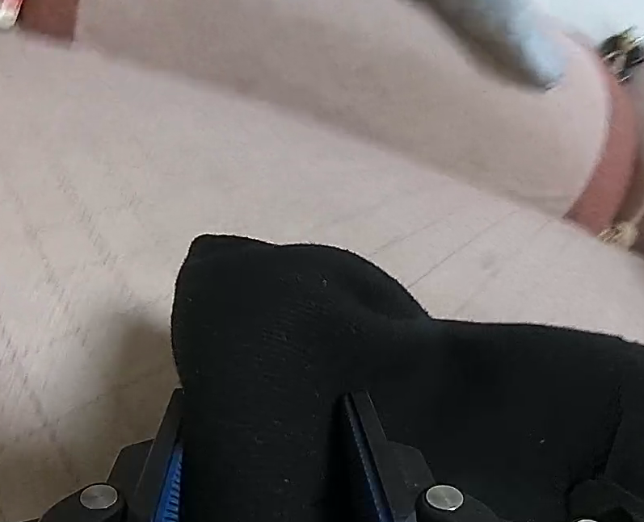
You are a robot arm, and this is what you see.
The camera depth at point (576, 184) is 22.4 in.
The estimated distance from point (576, 184) to the black pants seen at (355, 373) is 22.3 in.
In this image, the depth of the black pants seen at (355, 373) is roughly 4.6 in.
